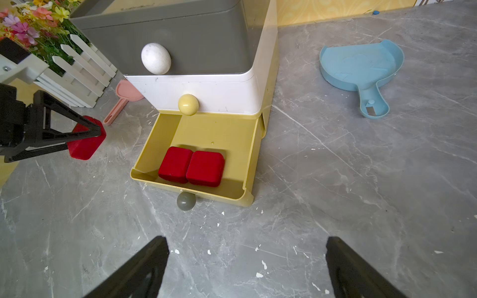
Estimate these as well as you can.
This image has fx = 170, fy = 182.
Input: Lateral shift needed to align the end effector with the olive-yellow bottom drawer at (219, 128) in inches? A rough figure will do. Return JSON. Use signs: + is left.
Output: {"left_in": 2}
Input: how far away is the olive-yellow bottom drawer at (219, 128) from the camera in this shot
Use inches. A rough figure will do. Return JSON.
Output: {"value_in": 13}
